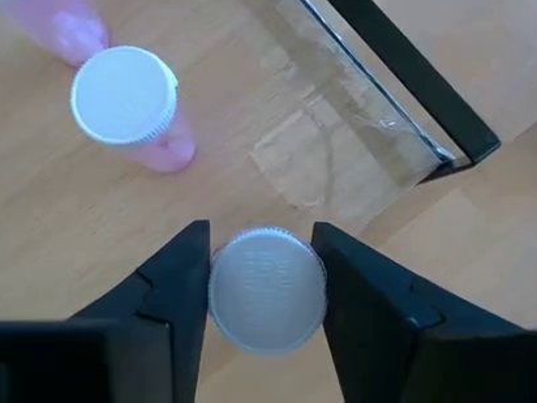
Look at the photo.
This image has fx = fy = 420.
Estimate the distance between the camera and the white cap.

About 9.1 centimeters.

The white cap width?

About 2.5 centimeters.

